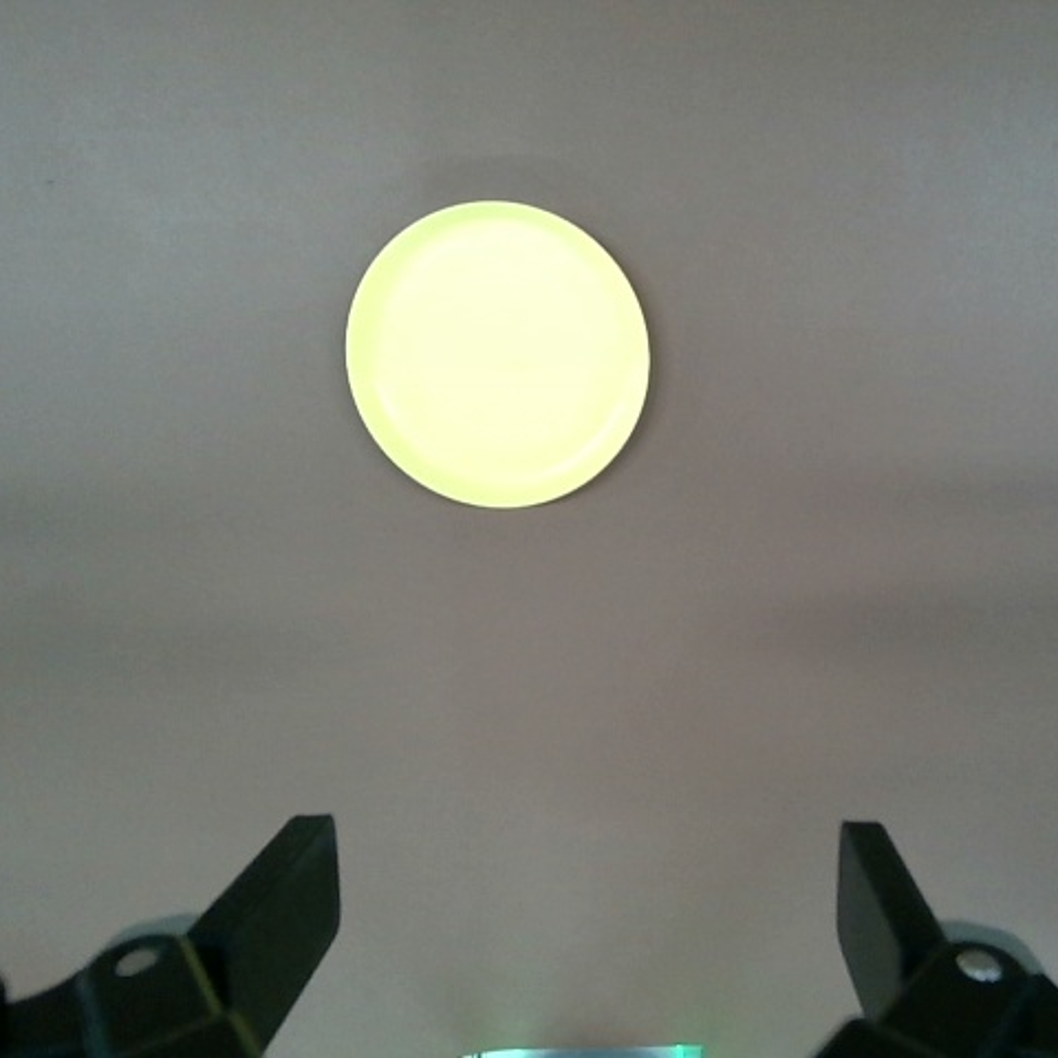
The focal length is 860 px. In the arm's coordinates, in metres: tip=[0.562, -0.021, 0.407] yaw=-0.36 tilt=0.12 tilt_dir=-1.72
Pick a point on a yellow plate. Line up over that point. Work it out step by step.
Yellow plate: at (499, 336)
Going straight down, the gripper lands at: (615, 481)
Error right in the image ~ -0.071 m
Error up in the image ~ 0.094 m
Image right, in the arm's axes = (cos(yaw), sin(yaw)) = (cos(-0.36), sin(-0.36)) = (0.936, -0.352)
Image up, in the arm's axes = (-sin(yaw), cos(yaw)) = (0.352, 0.936)
Move = error right * image right + error up * image up = -0.071 * (0.936, -0.352) + 0.094 * (0.352, 0.936) = (-0.033, 0.113) m
Goal = tip + move = (0.562, -0.021) + (-0.033, 0.113) = (0.529, 0.092) m
Distance to move = sqrt((-0.033)**2 + 0.113**2) = 0.118 m
Lined up before moving (within 0.02 m)? 0.118 >= 0.02, so no
